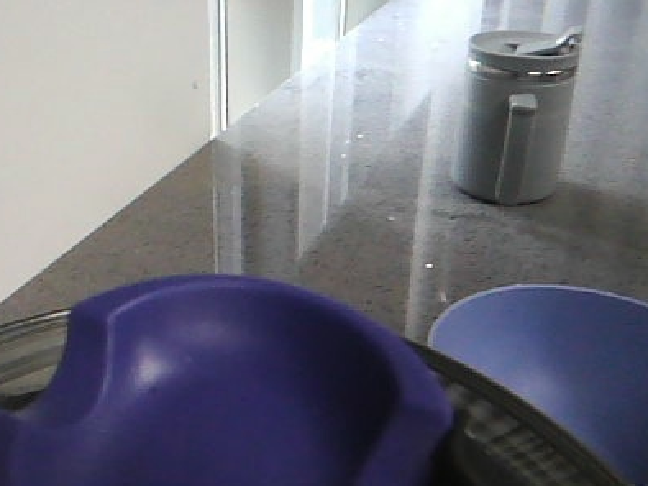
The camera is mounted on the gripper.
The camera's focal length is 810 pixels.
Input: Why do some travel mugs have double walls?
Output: The gap between the walls slows heat transfer, so drinks stay hot or cold for longer.
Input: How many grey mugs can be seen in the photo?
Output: Just one
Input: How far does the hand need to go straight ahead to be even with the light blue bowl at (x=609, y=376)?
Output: 26.6 cm
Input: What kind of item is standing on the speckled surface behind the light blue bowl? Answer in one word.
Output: Mug
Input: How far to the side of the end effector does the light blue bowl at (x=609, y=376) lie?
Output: Right by 20.6 cm
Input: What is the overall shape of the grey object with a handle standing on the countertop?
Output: Roughly cylindrical
